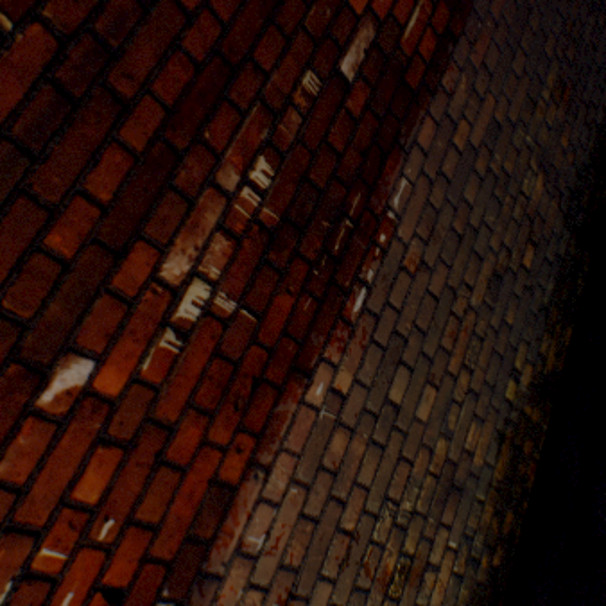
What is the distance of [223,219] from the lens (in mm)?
1667

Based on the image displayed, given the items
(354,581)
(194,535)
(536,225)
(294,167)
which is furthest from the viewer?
(536,225)

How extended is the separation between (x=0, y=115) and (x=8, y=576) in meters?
0.99

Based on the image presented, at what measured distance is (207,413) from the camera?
5.53 feet

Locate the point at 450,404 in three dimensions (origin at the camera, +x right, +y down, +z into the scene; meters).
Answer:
(0.64, 0.42, 2.40)

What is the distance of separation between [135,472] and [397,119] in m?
1.48

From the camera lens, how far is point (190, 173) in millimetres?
1582

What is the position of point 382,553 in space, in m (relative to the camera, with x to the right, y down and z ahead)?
(0.31, 0.91, 2.17)

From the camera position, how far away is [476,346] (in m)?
2.49

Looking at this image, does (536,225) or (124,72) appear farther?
(536,225)

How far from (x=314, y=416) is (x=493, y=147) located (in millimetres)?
1510

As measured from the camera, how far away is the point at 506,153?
2.61m

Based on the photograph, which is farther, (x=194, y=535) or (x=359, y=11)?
(x=359, y=11)

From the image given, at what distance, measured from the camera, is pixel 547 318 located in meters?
2.87

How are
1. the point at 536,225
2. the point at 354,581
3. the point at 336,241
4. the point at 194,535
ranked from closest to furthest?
the point at 194,535 < the point at 336,241 < the point at 354,581 < the point at 536,225

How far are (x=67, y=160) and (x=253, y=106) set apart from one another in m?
0.58

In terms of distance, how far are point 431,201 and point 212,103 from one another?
1032 mm

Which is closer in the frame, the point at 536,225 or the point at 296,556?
the point at 296,556

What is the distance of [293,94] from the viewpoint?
1.79 m

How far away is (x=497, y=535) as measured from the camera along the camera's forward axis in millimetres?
2630

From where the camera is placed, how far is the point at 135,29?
1.41 meters

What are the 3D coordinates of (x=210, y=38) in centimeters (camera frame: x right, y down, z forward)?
(-24, -73, 157)

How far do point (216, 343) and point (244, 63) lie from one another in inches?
32.0
